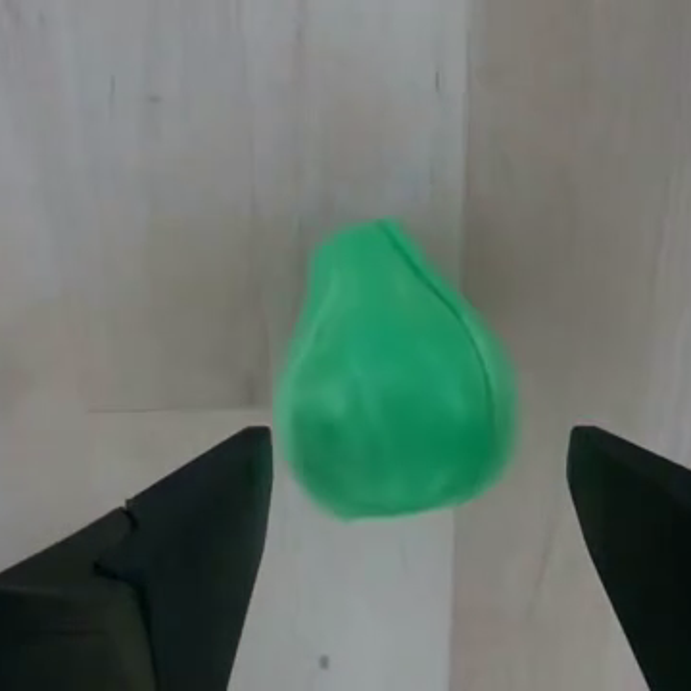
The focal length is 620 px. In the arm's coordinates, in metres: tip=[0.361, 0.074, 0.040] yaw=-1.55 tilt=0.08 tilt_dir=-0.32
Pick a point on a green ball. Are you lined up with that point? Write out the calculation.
Green ball: at (394, 377)
Where the gripper would land: (426, 456)
Error right in the image ~ -0.006 m
Error up in the image ~ 0.013 m
Image right, in the arm's axes = (cos(yaw), sin(yaw)) = (cos(-1.55), sin(-1.55)) = (0.021, -1.000)
Image up, in the arm's axes = (-sin(yaw), cos(yaw)) = (1.000, 0.021)
Move = error right * image right + error up * image up = -0.006 * (0.021, -1.000) + 0.013 * (1.000, 0.021) = (0.013, 0.006) m
New position = tip + move = (0.361, 0.074) + (0.013, 0.006) = (0.374, 0.080) m
Distance to move = sqrt(0.013**2 + 0.006**2) = 0.014 m
Lined up (within 0.02 m)? 0.014 < 0.02, so yes
